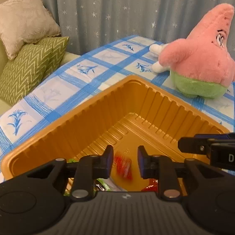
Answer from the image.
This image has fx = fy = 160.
Which is farther away in this picture, the green packet near (x=101, y=185) or the point at (x=163, y=104)? The point at (x=163, y=104).
Which lies at a shorter distance from the camera: the gold plastic tray near (x=128, y=79) or the blurred red snack packet near (x=124, y=165)? The blurred red snack packet.
How far off is the point at (x=201, y=122) from whoever took this picture (m)? 0.227 m.
In this picture, how far from the camera is the point at (x=42, y=194) (m)? 0.057 m.
Hey, which is nearer the camera, the point at (x=115, y=88) or the point at (x=80, y=191)? The point at (x=80, y=191).
Looking at this photo, what's the depth of the point at (x=80, y=143) (m)? 0.240 m.
Say the depth of the point at (x=199, y=67). Answer in m. 0.269 m.
How long would a straight line from the gold plastic tray near (x=128, y=79) to the blurred red snack packet near (x=124, y=165) be (m)? 0.150 m.
